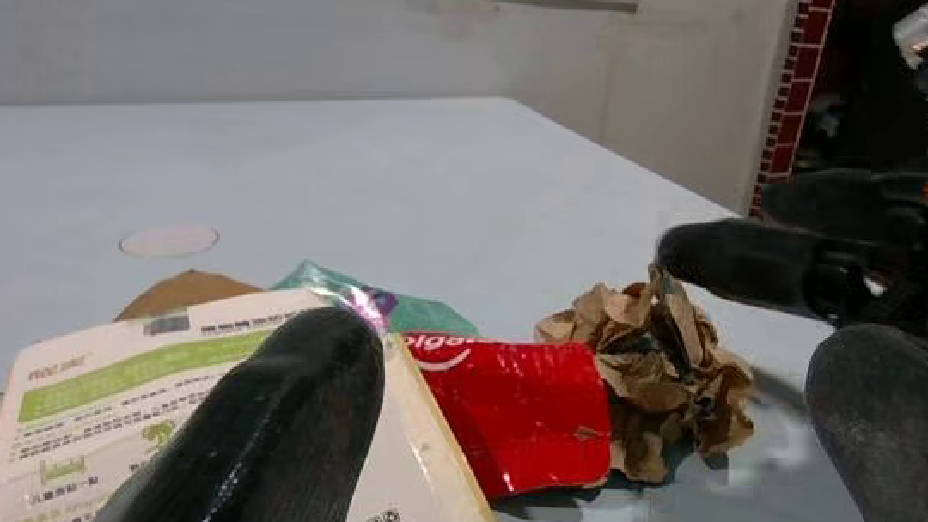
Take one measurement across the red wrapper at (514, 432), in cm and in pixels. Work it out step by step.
Actual size ≈ 5.2 cm
Endpoints: (502, 342), (523, 494)
Size in pixels = √((523 - 502)² + (494 - 342)²) = 153 px
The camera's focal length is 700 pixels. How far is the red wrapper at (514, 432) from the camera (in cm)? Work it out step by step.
Distance = focal length × actual size / size in pixels = 700 × 5.2 / 153 = 23.8 cm
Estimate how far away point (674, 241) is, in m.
0.28
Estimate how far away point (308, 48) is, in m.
0.82
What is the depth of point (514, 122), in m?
0.79
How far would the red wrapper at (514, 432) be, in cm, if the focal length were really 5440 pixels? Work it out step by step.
Distance = focal length × actual size / size in pixels = 5440 × 5.2 / 153 = 184.9 cm
